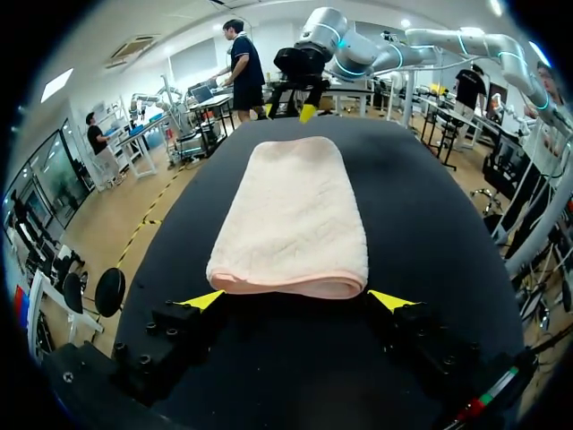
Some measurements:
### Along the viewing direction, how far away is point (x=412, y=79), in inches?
57.3 inches

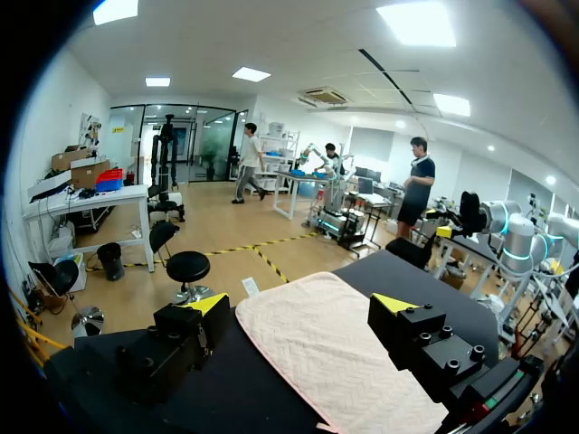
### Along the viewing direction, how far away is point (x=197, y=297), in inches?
43.9 inches

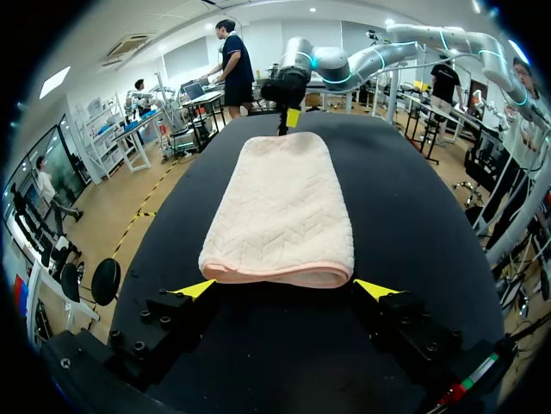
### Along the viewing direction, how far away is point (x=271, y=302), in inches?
7.8 inches

